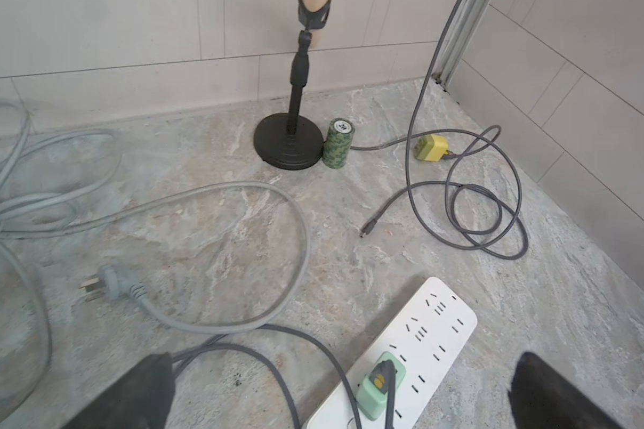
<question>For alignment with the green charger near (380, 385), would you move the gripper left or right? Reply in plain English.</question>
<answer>Right!</answer>
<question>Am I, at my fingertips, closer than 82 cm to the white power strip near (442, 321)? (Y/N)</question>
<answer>Y</answer>
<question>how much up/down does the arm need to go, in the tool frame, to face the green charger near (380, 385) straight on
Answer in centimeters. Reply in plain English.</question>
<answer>I'd say 19.7 cm down.</answer>
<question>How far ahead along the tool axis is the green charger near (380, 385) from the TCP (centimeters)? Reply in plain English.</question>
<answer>12.2 cm more.</answer>
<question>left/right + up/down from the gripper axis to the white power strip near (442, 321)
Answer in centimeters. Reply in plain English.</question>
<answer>Move 11.4 cm right and 24.3 cm down.</answer>
